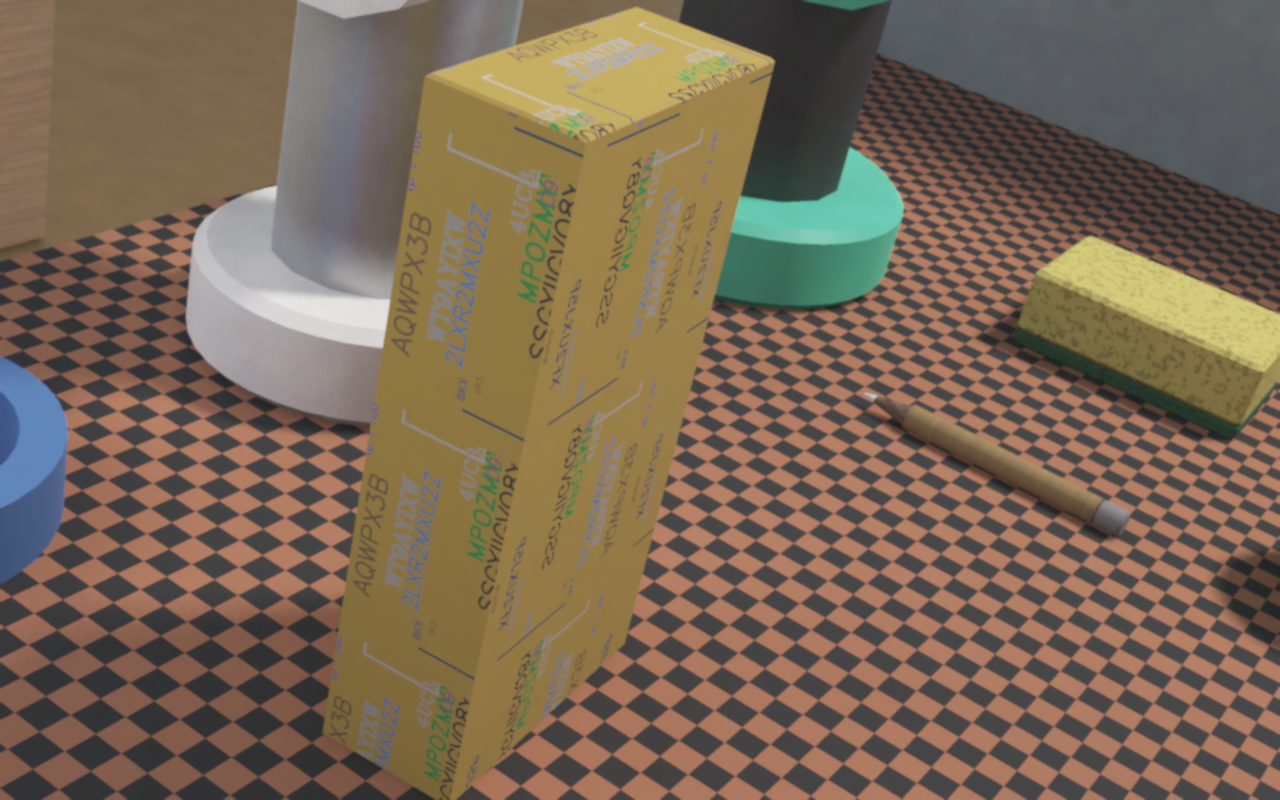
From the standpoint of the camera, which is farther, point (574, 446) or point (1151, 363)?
point (1151, 363)

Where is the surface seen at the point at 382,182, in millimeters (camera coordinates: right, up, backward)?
(-78, 66, -524)

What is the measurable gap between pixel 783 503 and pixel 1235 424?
21.4cm

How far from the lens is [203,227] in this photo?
56.4 cm

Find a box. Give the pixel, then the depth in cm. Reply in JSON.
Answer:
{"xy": [533, 380], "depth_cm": 34.9}

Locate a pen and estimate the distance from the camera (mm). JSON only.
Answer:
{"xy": [1007, 465], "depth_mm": 595}

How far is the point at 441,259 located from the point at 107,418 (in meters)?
0.21

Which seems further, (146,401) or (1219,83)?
(1219,83)

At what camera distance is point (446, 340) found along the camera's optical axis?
35.7 cm

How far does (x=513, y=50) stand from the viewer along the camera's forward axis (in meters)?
0.36

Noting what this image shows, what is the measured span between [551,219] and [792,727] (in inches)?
7.24

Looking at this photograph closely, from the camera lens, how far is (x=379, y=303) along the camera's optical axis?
1.774 feet

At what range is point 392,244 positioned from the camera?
0.53m

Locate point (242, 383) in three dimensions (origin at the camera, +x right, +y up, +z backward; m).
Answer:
(-0.125, 0.005, -0.540)

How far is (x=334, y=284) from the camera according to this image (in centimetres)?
54.1

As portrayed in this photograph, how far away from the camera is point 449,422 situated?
14.33 inches

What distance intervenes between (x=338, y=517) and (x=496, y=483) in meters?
0.15

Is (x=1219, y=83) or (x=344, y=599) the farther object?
(x=1219, y=83)

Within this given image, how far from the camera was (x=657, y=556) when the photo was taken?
51.5cm
